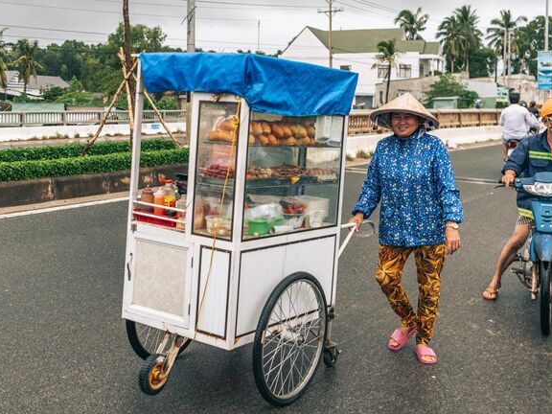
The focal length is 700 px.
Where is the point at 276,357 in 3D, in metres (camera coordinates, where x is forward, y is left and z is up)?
(4.48, 0.00, -0.96)

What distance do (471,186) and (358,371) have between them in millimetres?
10423

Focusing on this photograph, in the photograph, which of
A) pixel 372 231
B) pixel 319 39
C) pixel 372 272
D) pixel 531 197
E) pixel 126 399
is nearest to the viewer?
pixel 126 399

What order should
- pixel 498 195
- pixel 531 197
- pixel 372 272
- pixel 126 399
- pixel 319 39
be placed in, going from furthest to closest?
1. pixel 319 39
2. pixel 498 195
3. pixel 372 272
4. pixel 531 197
5. pixel 126 399

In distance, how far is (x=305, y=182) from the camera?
4379 millimetres

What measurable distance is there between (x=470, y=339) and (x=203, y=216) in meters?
2.32

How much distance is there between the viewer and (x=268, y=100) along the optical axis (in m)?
3.73

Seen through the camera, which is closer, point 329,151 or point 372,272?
point 329,151

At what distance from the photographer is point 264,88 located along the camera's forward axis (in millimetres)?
3694

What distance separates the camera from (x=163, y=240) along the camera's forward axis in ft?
13.3

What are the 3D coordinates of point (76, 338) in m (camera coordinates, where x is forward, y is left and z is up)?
(4.98, 1.40, -0.93)

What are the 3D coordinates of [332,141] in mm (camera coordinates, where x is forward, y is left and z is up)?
(4482, -359, 420)

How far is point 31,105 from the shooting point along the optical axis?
42.5 m

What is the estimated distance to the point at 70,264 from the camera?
280 inches

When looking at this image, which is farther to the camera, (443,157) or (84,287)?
(84,287)

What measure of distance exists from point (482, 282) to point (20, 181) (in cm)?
710

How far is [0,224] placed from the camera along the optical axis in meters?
8.91

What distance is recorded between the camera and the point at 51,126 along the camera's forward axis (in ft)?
91.8

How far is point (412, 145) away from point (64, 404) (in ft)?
8.39

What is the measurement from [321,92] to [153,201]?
1.23 meters

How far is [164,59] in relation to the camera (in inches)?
155

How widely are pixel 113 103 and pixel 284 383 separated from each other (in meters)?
7.98

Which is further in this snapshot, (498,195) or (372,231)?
(498,195)
